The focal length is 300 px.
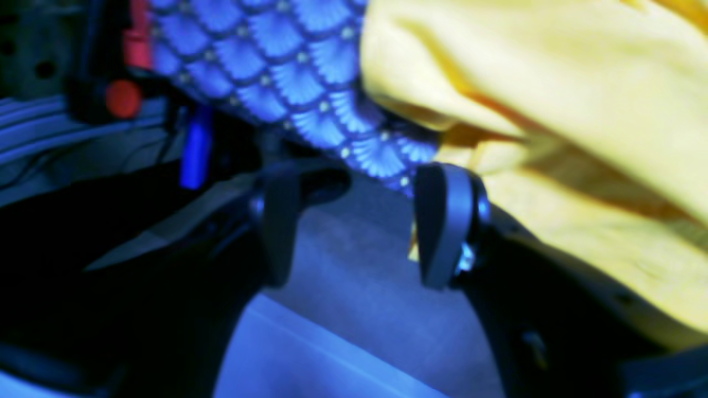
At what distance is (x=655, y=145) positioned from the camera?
11.5 cm

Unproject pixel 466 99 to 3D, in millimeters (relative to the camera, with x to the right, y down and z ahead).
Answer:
(46, -44, 128)

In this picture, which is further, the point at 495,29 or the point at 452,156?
the point at 452,156

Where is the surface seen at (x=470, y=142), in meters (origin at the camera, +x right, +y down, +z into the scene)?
(0.053, -0.028, 0.143)

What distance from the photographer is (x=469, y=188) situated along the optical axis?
0.272 ft

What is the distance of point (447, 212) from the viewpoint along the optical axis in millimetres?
81

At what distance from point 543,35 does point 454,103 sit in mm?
41

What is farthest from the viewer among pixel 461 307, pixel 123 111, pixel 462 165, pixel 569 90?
pixel 461 307

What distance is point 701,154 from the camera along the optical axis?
11.4 centimetres

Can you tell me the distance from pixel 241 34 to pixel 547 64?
0.157 m

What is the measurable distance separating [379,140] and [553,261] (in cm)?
12.0

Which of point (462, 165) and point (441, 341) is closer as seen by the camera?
point (462, 165)

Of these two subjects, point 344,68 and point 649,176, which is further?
point 344,68

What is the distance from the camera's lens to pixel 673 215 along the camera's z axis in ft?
0.469

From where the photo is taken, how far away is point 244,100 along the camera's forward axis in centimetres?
18.4

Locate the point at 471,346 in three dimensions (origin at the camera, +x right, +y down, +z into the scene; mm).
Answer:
(421, 543, 1121)

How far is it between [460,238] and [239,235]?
0.059 meters

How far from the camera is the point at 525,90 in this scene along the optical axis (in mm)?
117

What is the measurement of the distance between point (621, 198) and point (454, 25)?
116 mm

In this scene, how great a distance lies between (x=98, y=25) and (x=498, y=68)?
8.33 inches

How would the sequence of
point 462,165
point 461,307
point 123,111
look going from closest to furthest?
point 462,165, point 123,111, point 461,307

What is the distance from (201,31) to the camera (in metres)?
0.177

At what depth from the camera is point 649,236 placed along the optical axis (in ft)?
0.494
